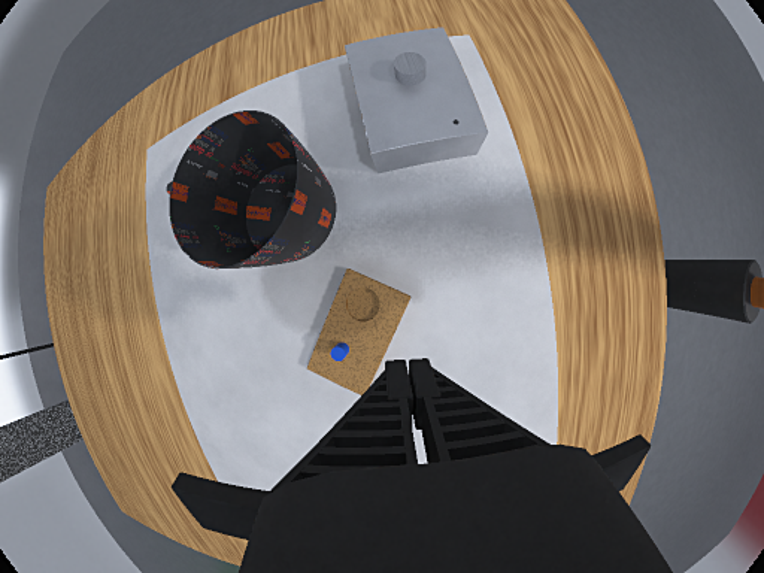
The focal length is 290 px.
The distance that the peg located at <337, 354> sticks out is 0.014 m.
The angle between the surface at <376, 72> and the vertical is 90 degrees.
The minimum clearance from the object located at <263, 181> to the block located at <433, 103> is 0.035 m.
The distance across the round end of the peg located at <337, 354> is 0.011 m.
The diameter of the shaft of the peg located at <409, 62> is 0.023 m.
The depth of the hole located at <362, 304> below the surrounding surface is 0.005 m.
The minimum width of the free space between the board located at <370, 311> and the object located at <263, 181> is 0.029 m.
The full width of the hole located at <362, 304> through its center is 0.026 m.
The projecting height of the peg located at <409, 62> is 0.014 m.
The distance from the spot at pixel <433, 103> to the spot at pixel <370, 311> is 0.161 m.
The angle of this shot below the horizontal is 83 degrees.
